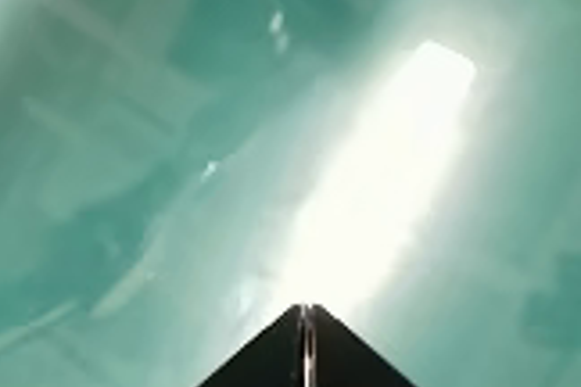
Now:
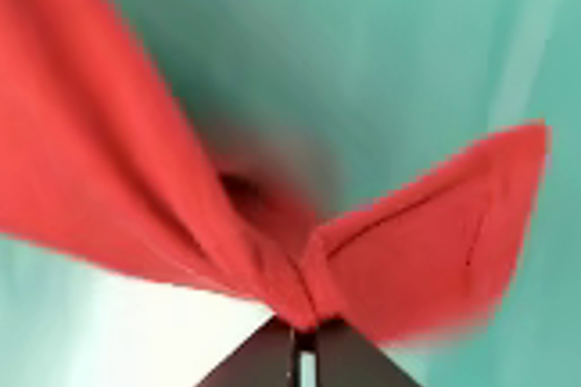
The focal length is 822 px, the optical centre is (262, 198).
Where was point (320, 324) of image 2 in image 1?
on the gripper
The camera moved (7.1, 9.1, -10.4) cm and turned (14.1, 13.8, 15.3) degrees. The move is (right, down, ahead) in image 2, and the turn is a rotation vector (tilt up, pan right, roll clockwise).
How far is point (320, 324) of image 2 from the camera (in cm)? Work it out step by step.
Same point in image 1: it moves with the camera, so can't triangulate
Depth by eye ≈ 15.2 cm
